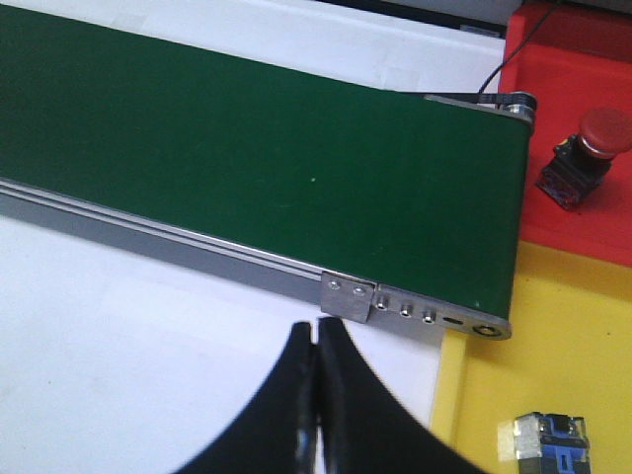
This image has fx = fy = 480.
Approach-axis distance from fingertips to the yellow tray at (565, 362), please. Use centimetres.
17.4

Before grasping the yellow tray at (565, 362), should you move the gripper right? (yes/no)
yes

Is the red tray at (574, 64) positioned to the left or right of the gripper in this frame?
right

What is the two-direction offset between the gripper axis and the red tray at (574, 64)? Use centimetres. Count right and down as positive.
[24.1, -5.3]

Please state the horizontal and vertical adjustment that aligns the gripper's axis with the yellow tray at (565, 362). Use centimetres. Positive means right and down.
[16.7, 13.0]

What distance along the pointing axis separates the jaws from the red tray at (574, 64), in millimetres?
374

